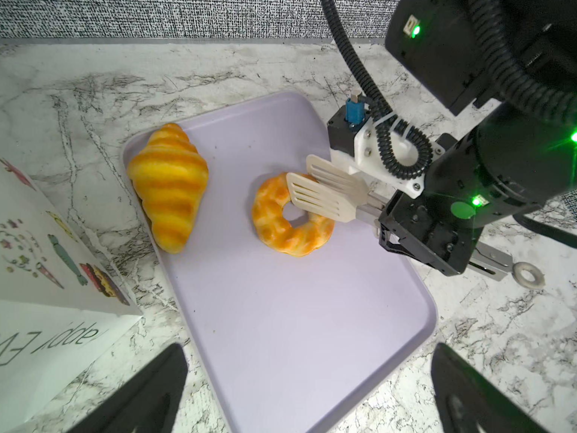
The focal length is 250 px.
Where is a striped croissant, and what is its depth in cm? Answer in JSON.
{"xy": [169, 185], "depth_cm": 26.7}
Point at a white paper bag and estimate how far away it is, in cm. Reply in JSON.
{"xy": [13, 256], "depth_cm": 13.0}
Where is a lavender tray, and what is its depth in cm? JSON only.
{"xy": [285, 314], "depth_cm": 28.8}
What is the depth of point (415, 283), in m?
0.335
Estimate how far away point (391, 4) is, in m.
0.485
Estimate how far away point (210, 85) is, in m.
0.377
